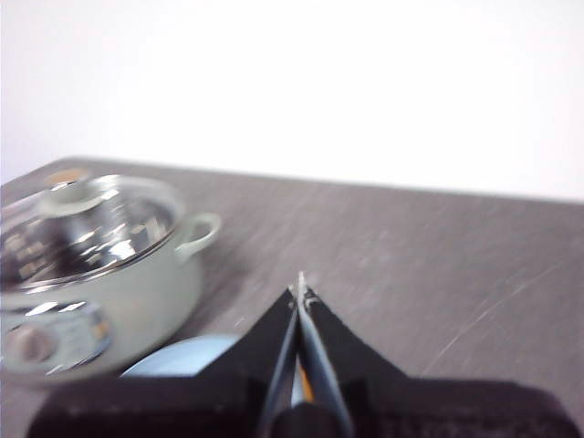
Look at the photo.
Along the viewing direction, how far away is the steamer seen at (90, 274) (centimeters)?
Roughly 38.1 centimeters from the viewpoint.
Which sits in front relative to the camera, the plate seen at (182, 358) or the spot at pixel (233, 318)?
The nearer one is the plate seen at (182, 358).
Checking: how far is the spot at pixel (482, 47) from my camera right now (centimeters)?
64.0 centimeters or so.
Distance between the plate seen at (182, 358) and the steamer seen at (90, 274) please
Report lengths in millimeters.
Roughly 133 millimeters in a straight line.
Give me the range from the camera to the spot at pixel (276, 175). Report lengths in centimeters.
Close to 88.9 centimeters.
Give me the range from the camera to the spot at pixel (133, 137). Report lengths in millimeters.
I'd say 967 millimeters.
